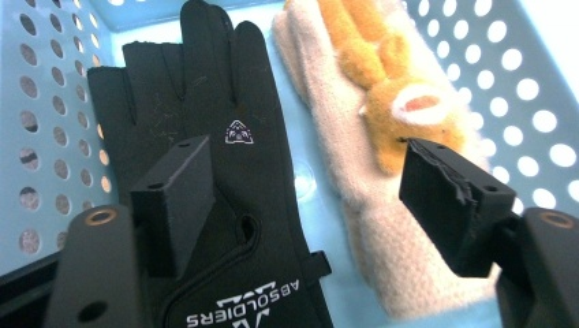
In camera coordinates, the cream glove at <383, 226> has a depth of 13cm.
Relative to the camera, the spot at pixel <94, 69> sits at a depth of 16cm.
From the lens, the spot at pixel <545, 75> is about 12cm away.
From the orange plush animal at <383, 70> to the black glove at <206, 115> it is 9cm.
